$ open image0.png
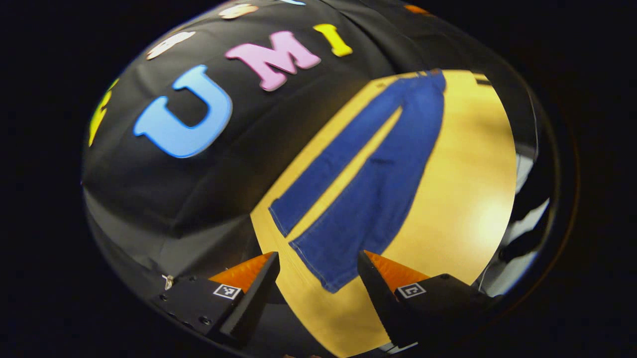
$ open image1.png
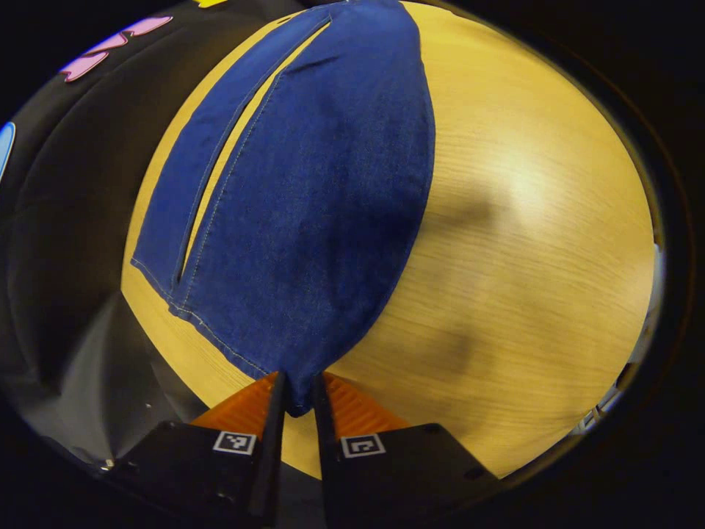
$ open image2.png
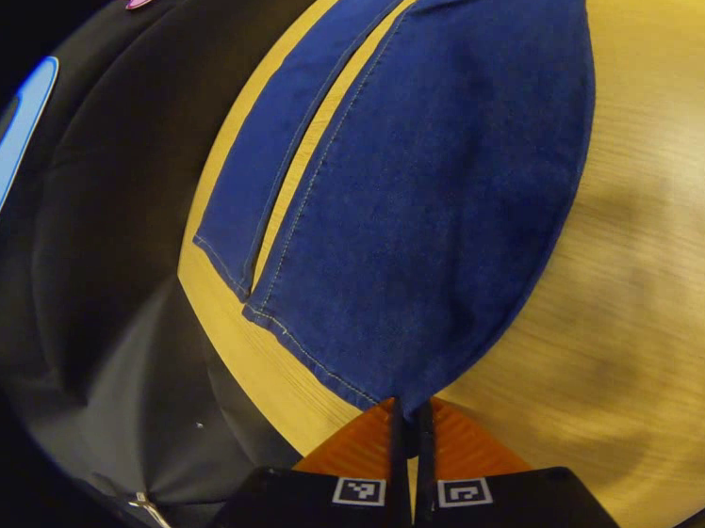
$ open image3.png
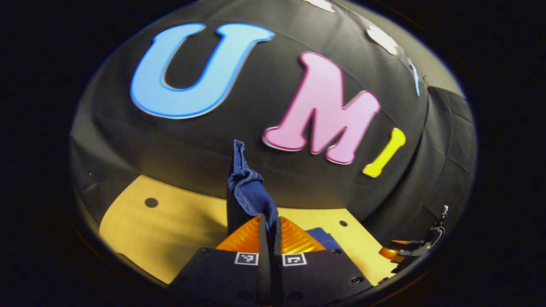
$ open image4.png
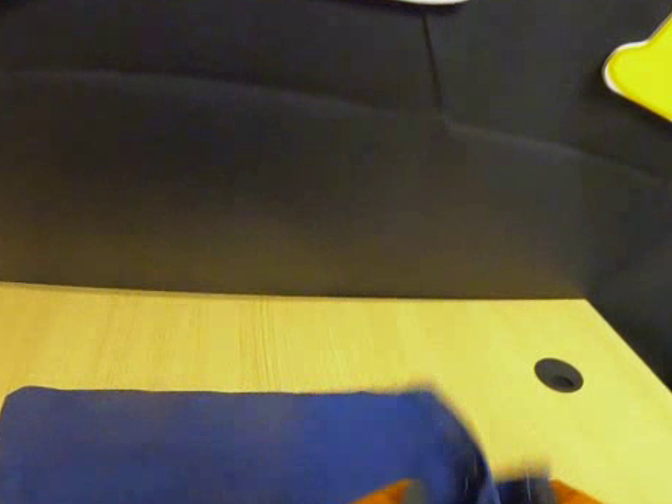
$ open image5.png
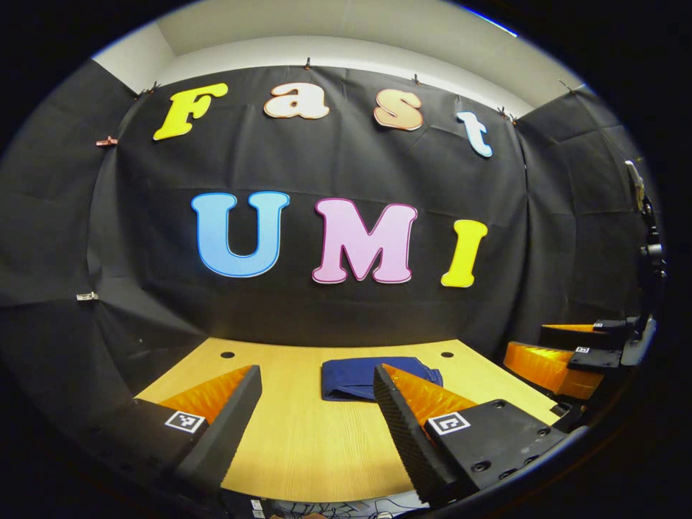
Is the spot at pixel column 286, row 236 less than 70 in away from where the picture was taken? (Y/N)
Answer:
Y
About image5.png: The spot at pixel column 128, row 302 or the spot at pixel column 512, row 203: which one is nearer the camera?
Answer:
The spot at pixel column 128, row 302
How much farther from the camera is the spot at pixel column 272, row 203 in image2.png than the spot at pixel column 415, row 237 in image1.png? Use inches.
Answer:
5.8 in
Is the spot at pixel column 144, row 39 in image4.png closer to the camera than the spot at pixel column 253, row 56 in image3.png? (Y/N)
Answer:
Y
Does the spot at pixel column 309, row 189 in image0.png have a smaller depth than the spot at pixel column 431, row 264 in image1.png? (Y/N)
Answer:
N
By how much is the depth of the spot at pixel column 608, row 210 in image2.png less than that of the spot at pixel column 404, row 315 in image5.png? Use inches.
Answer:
31.3 in
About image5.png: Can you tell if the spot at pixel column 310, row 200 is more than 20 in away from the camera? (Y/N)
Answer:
Y
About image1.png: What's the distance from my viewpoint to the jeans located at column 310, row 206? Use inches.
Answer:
About 5.8 in
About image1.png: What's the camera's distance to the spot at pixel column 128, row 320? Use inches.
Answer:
About 13.8 in
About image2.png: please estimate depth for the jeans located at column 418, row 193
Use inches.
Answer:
About 6.0 in
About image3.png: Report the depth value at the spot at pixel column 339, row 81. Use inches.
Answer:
About 14.4 in
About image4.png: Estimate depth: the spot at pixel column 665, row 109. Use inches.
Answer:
About 12.9 in
